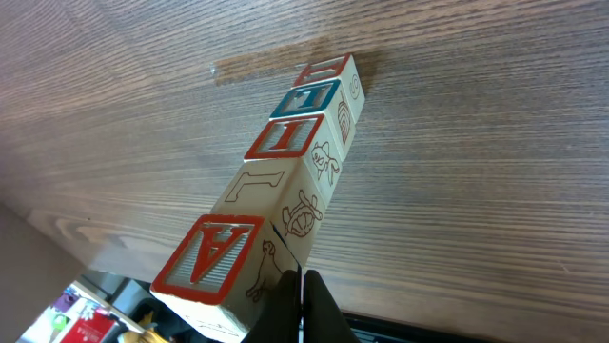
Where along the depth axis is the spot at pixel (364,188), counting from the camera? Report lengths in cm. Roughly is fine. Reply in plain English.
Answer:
From where the picture was taken, the spot at pixel (364,188) is about 24 centimetres away.
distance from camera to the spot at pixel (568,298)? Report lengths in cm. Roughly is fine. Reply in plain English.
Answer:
Relative to the camera, the spot at pixel (568,298) sits at a depth of 25 centimetres.
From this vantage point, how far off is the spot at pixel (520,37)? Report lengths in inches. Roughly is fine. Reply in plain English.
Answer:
The estimated depth of the spot at pixel (520,37) from the camera is 6 inches.
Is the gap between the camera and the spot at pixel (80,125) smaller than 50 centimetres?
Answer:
yes
